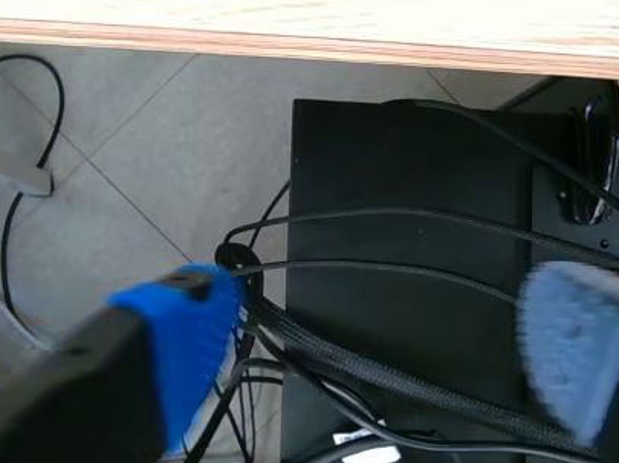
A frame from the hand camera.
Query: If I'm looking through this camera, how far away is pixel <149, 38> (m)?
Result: 0.165 m
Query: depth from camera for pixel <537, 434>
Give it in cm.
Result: 33.6 cm
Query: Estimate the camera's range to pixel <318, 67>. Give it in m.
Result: 0.901 m
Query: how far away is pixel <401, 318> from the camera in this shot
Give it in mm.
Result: 382 mm
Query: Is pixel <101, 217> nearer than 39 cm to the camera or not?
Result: No
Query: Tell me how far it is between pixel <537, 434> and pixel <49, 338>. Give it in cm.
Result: 71.7 cm
